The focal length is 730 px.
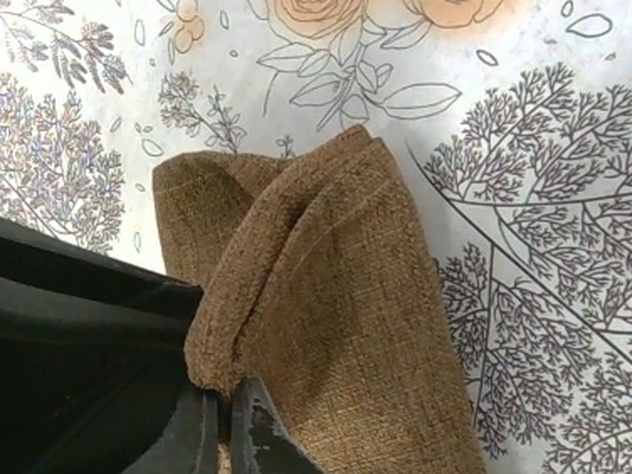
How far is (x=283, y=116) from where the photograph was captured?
20.8cm

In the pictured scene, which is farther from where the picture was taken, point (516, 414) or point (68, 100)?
point (68, 100)

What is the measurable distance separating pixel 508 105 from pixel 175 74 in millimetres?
110

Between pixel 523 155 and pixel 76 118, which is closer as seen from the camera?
pixel 523 155

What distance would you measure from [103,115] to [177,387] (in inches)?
5.51

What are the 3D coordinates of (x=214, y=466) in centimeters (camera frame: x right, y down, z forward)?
(-1.4, 3.1, 9.4)

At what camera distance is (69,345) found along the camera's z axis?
12.1cm

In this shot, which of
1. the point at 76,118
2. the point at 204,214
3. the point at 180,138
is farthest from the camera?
the point at 76,118

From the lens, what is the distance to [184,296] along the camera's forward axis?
17.3cm

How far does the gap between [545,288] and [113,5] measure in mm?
174

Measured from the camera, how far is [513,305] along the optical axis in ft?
0.557

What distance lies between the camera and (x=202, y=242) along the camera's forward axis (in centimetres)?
18.9

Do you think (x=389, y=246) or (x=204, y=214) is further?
(x=204, y=214)

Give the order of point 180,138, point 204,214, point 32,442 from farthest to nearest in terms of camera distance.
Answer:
point 180,138 → point 204,214 → point 32,442

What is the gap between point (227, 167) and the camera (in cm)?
18.0

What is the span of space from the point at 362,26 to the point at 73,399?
120mm

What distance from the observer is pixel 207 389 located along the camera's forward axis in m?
0.131

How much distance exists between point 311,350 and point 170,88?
0.376 ft

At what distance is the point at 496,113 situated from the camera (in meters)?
0.173

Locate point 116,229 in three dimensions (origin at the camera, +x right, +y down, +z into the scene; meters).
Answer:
(-0.071, -0.003, 0.251)

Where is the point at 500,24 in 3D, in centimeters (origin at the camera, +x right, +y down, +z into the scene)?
(4.0, -4.7, 17.3)

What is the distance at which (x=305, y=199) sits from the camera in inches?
6.06
